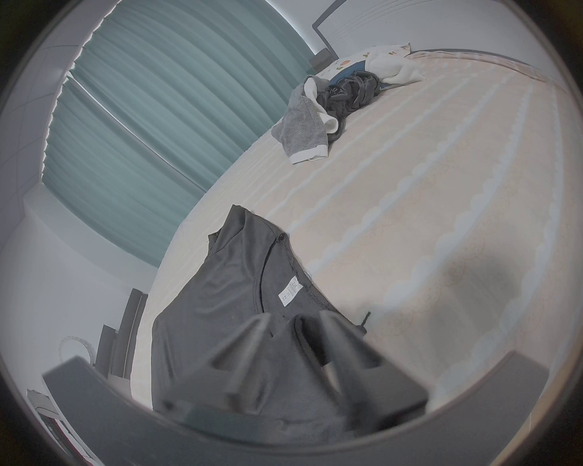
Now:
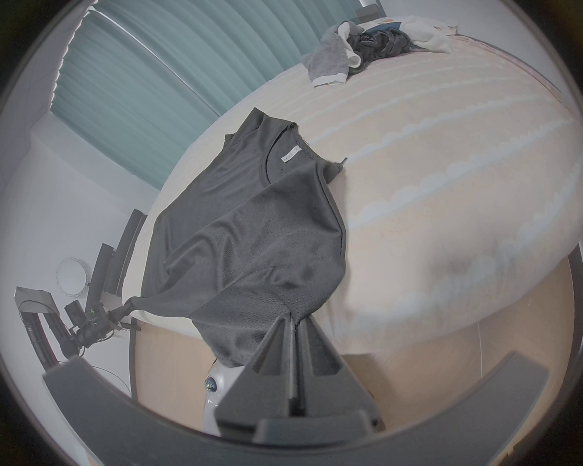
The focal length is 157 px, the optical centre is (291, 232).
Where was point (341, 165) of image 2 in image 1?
[364, 329]
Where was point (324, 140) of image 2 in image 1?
[330, 272]
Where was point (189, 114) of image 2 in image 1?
[176, 192]
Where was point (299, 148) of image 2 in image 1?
[298, 284]
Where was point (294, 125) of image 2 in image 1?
[284, 235]
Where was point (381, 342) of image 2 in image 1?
out of view
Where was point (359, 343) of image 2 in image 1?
out of view
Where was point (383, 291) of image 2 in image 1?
out of view
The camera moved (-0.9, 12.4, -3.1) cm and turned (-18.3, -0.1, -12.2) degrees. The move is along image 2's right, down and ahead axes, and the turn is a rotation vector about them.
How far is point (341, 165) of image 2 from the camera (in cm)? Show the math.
In image 1: (364, 329)
Lens distortion: too large to triangulate
Estimated depth ≈ 16.0 cm
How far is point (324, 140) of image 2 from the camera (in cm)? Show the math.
In image 1: (330, 272)
Lens distortion: too large to triangulate
Estimated depth ≈ 19.6 cm
